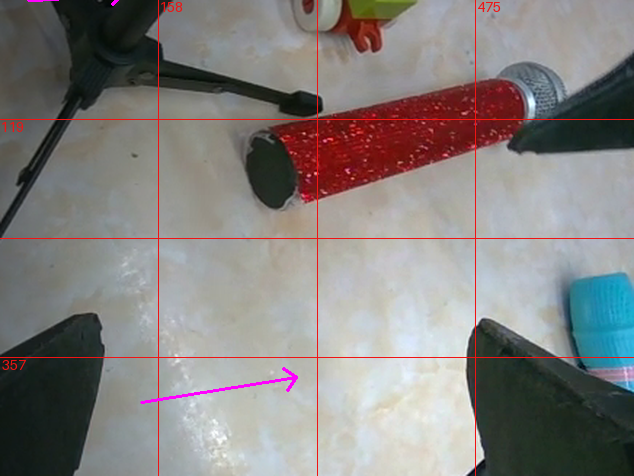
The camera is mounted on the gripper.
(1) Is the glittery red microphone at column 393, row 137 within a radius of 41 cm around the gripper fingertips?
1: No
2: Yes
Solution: 2
